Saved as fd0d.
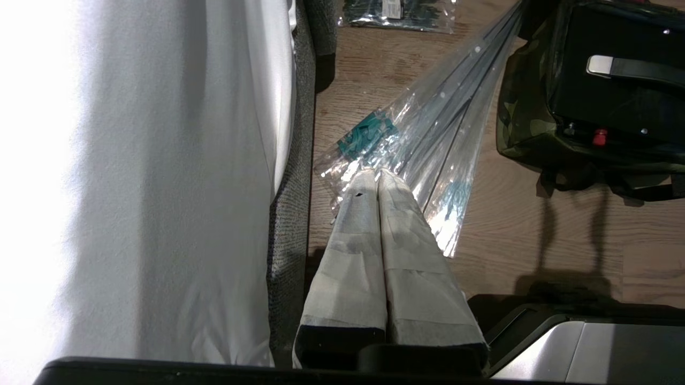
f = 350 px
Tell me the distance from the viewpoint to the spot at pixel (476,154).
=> 63.6 centimeters
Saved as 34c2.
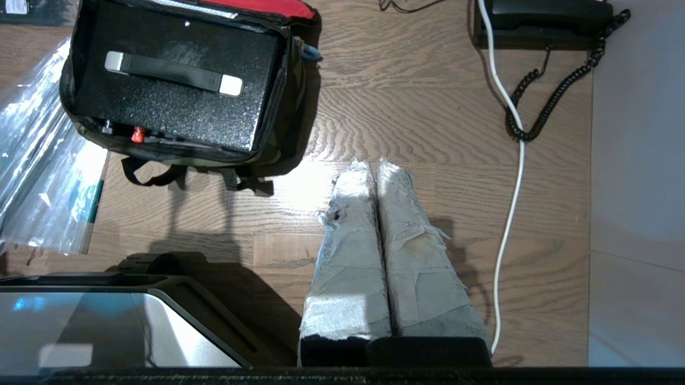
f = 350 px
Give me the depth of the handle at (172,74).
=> 46.6 centimeters
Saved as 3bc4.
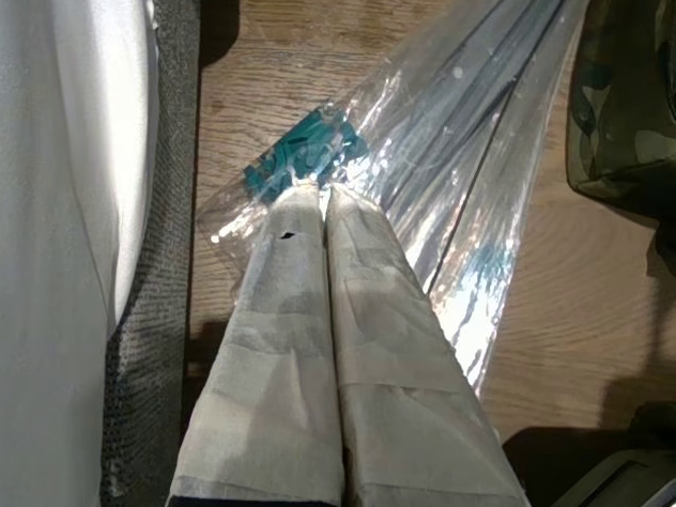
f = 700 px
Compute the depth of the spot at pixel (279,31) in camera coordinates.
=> 65.0 centimeters
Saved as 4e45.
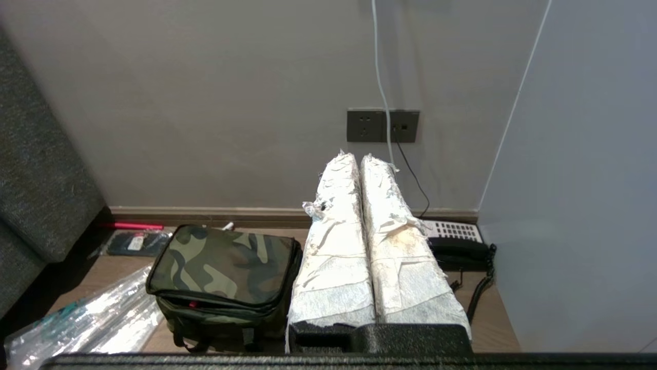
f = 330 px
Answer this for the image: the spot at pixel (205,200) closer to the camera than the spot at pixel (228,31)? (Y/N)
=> N
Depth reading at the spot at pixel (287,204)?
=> 102.9 centimeters
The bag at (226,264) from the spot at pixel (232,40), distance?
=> 49.5 centimeters
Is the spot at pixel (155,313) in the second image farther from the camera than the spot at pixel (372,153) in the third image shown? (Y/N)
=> N
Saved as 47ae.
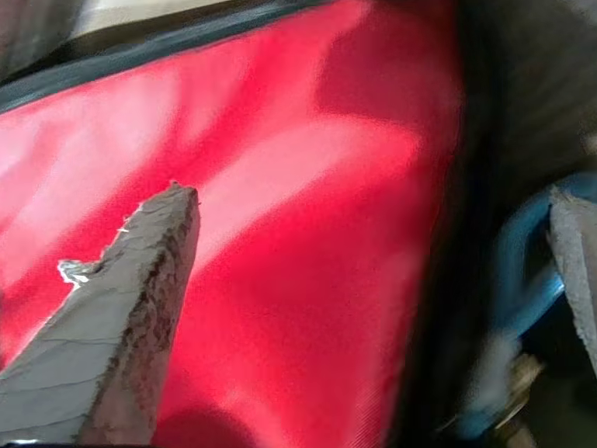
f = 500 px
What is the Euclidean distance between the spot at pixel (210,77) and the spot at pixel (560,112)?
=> 13.4 centimeters
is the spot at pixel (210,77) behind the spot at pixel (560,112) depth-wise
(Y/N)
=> Y
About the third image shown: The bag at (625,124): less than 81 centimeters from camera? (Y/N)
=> Y
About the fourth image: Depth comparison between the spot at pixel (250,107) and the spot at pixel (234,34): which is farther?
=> the spot at pixel (250,107)
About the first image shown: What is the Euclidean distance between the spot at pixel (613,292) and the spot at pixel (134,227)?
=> 77.5 centimeters
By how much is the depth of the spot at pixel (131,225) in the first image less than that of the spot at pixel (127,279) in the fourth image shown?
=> 79.1 centimeters
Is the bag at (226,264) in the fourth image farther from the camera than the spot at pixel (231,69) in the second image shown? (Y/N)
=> Y
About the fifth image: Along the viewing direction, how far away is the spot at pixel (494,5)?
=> 16.5 centimeters
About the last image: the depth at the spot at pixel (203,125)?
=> 21.6 centimeters
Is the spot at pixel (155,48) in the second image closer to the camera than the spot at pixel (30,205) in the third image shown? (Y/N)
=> N
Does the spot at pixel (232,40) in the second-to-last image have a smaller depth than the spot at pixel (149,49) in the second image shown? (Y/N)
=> N
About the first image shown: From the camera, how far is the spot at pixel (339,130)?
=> 65.5 centimeters
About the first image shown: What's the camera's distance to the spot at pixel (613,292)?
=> 62.6 centimeters
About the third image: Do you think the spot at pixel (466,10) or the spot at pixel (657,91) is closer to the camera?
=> the spot at pixel (657,91)
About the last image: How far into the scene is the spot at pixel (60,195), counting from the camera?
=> 26.7 centimeters
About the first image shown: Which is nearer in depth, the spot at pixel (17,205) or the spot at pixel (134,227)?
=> the spot at pixel (17,205)
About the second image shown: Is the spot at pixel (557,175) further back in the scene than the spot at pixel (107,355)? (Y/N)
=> Y
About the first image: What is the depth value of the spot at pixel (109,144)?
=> 10.7 centimeters
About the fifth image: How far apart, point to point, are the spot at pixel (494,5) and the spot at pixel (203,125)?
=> 12.2 centimeters
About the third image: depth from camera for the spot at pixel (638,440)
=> 66.6 centimeters
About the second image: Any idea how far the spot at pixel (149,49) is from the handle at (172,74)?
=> 6.4 centimeters
